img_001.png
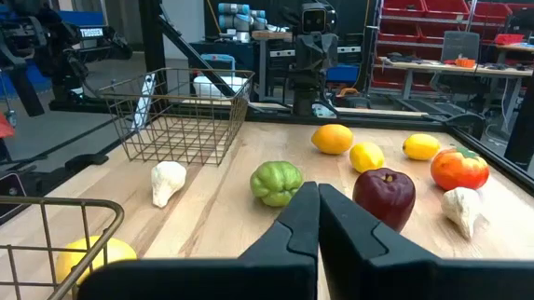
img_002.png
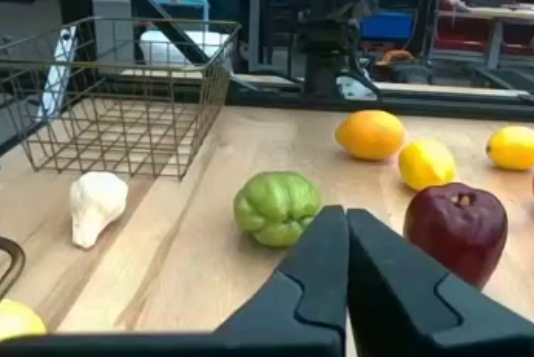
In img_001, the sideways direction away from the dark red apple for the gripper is left.
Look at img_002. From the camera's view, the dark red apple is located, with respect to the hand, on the right.
